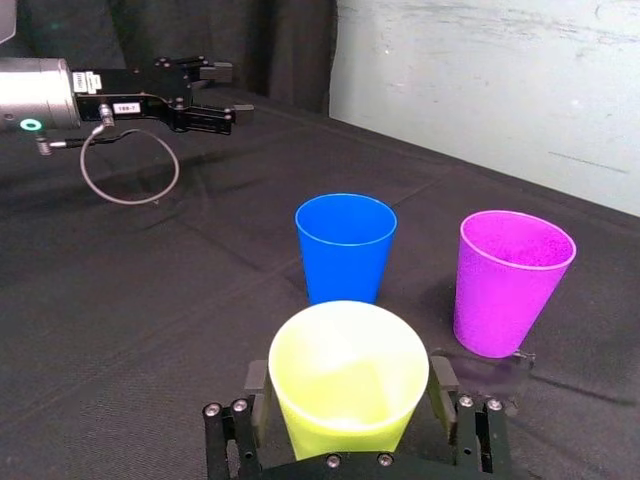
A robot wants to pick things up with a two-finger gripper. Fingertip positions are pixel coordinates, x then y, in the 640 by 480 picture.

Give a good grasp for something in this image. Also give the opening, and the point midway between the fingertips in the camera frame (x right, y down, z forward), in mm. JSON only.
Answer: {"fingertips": [[437, 253], [577, 298]], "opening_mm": 85, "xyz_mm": [113, 18, 247]}

